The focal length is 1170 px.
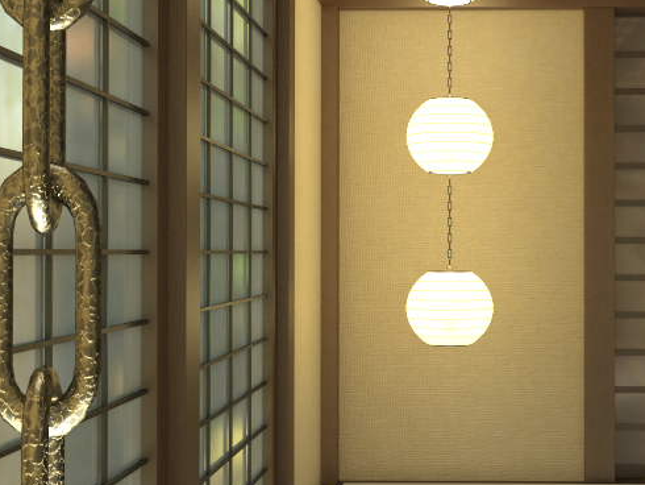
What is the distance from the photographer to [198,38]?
2.78 m

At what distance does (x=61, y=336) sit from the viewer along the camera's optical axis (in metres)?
2.06

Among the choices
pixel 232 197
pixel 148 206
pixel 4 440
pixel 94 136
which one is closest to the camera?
pixel 4 440

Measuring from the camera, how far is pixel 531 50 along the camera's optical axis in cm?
546

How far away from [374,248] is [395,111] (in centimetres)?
66

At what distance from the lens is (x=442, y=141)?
4.67m

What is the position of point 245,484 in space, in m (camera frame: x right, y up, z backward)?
(-0.24, -0.76, -3.75)

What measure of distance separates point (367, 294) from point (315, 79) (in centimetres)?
104

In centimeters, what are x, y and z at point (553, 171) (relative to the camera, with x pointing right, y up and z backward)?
(109, 33, -545)

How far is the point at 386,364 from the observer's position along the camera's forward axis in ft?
18.2

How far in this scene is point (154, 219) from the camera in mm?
2586

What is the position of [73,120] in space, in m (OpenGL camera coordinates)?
(-0.44, 0.22, -2.14)

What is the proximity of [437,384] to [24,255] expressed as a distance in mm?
3818

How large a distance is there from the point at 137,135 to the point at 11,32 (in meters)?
0.70

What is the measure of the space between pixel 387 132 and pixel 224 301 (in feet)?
7.56

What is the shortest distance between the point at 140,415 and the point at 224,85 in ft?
3.93

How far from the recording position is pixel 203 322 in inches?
124

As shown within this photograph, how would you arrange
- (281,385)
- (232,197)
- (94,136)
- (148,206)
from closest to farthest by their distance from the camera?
(94,136)
(148,206)
(232,197)
(281,385)

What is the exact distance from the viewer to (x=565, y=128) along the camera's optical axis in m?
5.44

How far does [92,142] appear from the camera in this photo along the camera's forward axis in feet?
7.37

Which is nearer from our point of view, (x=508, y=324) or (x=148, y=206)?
(x=148, y=206)

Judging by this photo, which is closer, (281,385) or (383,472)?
(281,385)

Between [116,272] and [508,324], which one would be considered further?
[508,324]
